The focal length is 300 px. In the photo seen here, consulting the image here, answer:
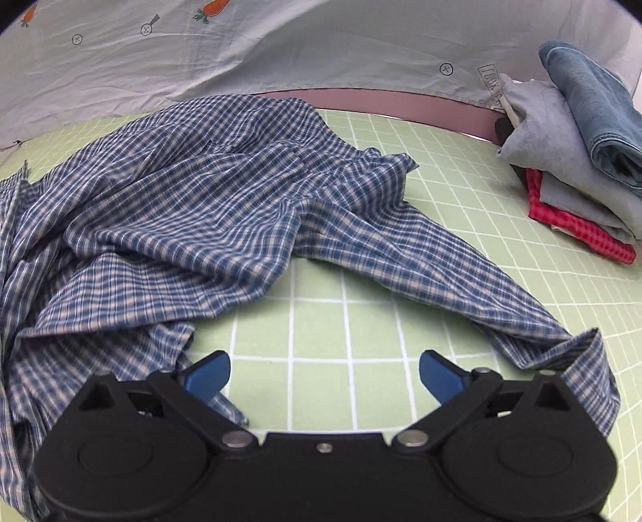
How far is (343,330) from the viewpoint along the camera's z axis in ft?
0.67

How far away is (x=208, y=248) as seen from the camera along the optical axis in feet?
0.65

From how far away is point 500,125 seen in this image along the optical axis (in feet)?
1.57

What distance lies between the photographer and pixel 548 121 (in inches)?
10.53

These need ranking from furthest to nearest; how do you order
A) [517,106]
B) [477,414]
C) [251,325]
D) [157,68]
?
[157,68], [517,106], [251,325], [477,414]

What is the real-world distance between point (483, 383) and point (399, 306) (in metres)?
0.15

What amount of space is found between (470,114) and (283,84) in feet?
1.22

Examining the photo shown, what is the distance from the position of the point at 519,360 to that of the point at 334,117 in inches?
17.53

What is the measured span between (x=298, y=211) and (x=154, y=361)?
0.15 metres

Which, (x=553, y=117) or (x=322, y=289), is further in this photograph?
(x=553, y=117)

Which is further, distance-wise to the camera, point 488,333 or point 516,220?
point 516,220

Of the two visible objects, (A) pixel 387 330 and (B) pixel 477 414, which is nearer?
(B) pixel 477 414

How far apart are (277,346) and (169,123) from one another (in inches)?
11.23

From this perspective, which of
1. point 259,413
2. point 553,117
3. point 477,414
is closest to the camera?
point 477,414

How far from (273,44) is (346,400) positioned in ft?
1.73

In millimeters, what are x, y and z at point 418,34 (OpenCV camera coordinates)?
(163, -437, 380)

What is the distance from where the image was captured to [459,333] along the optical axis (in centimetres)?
21.1

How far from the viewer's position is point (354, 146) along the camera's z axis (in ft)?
1.25

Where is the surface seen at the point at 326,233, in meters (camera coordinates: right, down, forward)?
(-0.001, -0.035, 0.229)

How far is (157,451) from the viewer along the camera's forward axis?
4.5cm

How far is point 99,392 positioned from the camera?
0.07 meters

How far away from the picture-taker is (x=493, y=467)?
0.136ft

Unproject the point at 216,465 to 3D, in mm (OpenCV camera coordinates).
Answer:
(-21, 36, 46)
